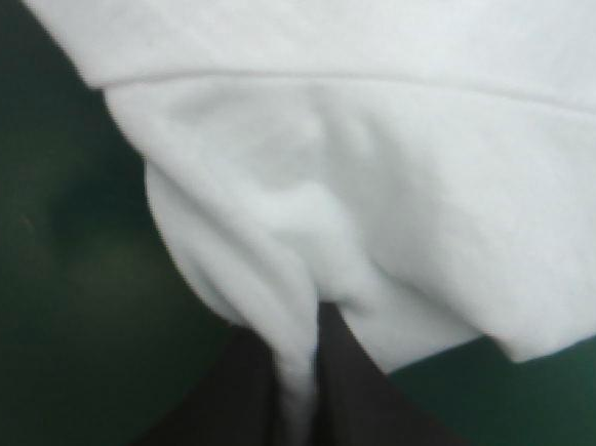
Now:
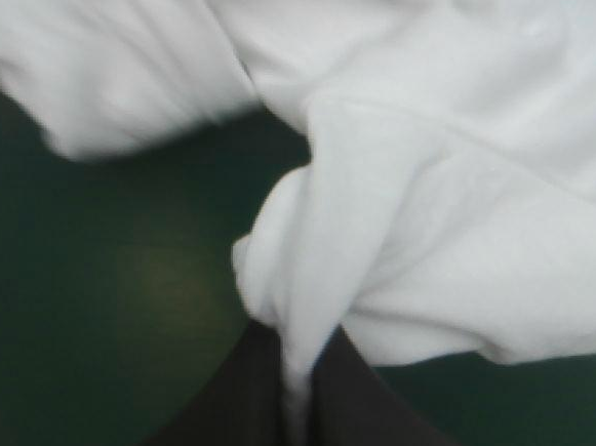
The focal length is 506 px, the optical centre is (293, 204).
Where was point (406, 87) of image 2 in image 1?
out of view
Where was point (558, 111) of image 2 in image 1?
out of view
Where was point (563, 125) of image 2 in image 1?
out of view
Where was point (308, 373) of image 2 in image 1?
on the gripper
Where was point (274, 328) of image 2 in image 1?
on the gripper
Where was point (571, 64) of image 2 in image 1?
out of view
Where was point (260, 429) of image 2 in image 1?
on the gripper
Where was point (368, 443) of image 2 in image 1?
on the gripper
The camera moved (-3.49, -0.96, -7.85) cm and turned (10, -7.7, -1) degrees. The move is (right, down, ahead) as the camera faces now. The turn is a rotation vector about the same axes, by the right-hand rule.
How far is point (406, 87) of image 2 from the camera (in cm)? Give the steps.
In image 1: out of view, so can't triangulate
Depth by eye: about 15.5 cm
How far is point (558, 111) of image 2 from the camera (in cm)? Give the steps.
In image 1: out of view, so can't triangulate
Depth by eye: about 15.7 cm
